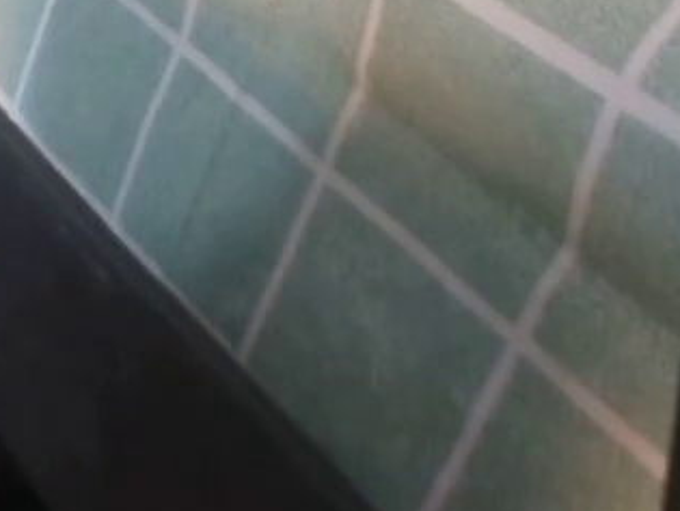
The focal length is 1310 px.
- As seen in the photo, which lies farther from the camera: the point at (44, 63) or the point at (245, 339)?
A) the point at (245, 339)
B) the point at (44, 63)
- B
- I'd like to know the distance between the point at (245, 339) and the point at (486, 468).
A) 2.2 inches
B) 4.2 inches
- A
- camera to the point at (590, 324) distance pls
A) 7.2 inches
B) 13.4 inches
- A
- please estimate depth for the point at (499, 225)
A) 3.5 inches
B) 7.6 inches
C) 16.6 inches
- B
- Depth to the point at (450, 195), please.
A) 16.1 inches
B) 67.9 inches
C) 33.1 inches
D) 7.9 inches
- D
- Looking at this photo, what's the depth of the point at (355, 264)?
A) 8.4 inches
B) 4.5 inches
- A
